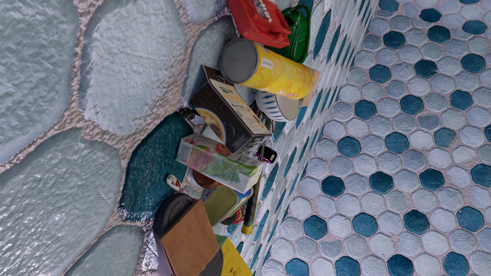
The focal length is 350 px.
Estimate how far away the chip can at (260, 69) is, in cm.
60.6
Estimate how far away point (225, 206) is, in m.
0.71
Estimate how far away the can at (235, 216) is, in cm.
90.4
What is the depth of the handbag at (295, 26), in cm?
73.3
